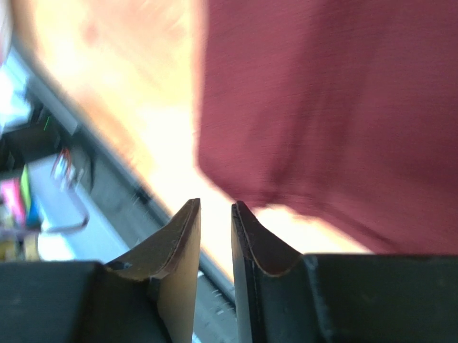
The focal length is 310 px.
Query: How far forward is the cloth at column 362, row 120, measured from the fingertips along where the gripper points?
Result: About 2.6 centimeters.
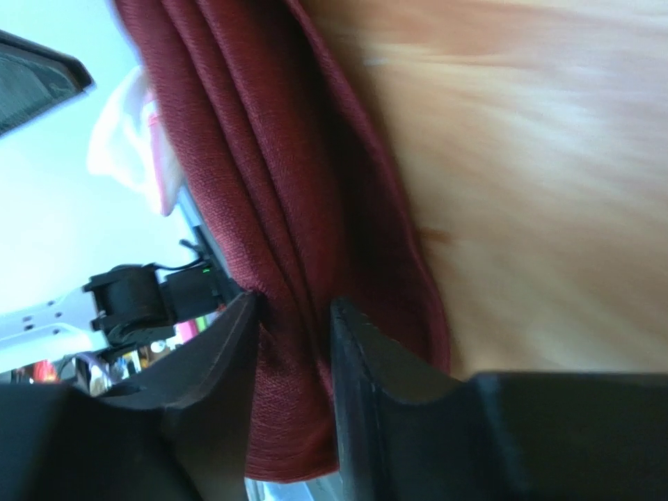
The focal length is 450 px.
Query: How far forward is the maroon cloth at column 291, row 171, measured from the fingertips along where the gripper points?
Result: About 2.7 centimeters.
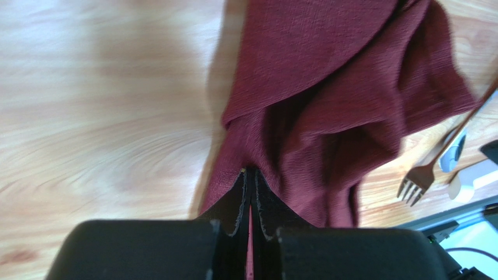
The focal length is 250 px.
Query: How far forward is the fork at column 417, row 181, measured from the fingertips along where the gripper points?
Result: About 5.8 centimeters.
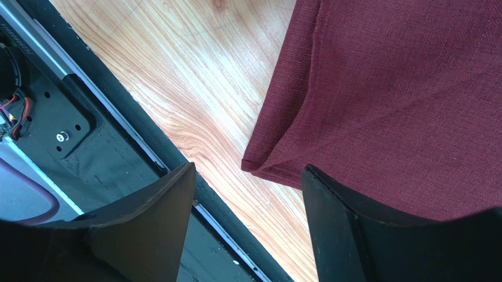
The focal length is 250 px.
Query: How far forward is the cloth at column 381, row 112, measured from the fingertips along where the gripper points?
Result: About 5.7 centimeters.
